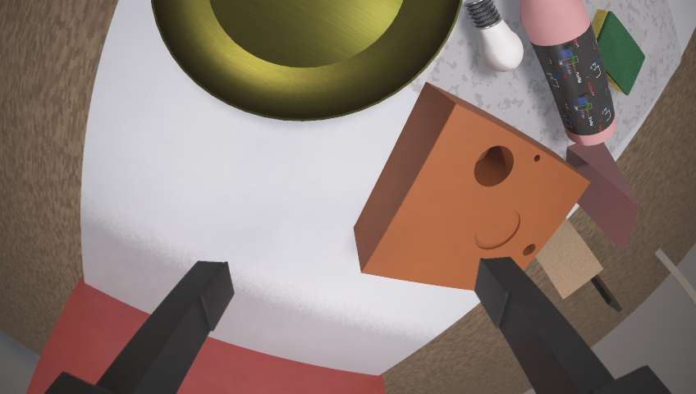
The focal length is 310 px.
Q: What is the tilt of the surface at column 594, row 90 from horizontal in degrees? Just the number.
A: 11
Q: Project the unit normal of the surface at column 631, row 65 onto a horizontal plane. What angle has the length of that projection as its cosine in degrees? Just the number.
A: 90
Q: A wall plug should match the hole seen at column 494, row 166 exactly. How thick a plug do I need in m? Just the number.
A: 0.040
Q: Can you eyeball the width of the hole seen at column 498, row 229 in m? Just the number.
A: 0.055
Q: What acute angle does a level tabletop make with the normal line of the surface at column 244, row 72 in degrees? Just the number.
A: 64
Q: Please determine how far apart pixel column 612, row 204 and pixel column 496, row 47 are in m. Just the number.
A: 0.222
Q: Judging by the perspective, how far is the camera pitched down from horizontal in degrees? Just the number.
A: 56
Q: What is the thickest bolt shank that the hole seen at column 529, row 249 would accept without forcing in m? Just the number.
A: 0.018
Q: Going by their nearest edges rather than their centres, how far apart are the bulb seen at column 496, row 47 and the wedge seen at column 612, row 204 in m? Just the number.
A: 0.158
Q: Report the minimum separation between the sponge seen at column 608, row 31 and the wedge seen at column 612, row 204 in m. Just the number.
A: 0.067
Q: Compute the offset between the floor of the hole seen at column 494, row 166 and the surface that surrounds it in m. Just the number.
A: 0.044
